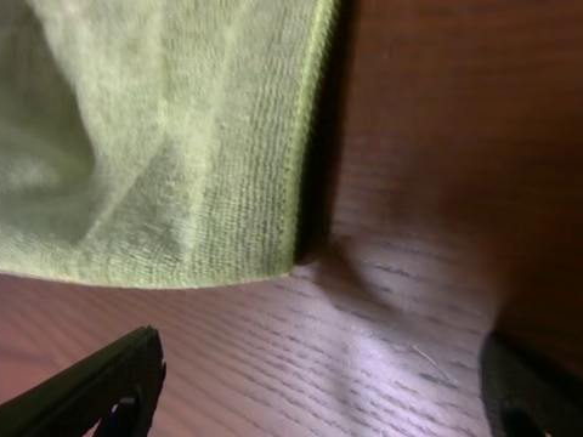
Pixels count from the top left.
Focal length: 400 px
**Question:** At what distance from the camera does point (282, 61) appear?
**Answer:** 4.5 in

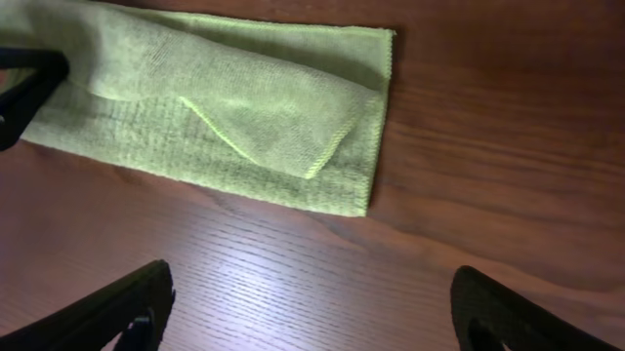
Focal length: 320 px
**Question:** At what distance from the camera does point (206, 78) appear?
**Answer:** 8.5 in

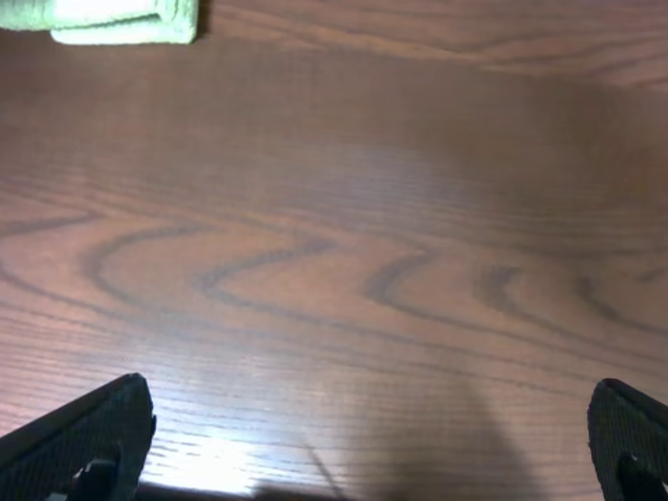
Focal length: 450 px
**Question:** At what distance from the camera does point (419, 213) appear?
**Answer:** 14.9 in

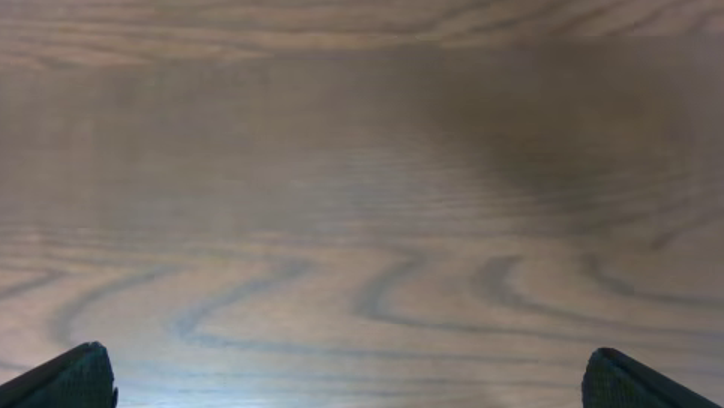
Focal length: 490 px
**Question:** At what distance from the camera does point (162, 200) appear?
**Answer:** 15.1 in

